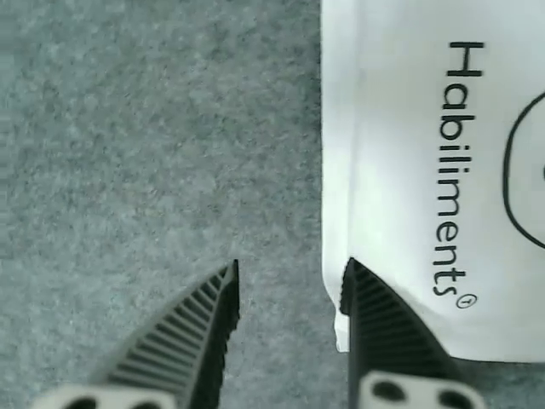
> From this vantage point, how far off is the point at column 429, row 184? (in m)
0.214 meters.
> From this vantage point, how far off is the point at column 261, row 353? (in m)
0.249 meters.
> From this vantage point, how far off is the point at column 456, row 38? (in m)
0.194 meters.
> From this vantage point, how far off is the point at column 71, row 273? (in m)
0.242 meters.
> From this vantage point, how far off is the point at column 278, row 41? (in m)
0.201 meters.
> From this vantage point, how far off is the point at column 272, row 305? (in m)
0.240 meters.
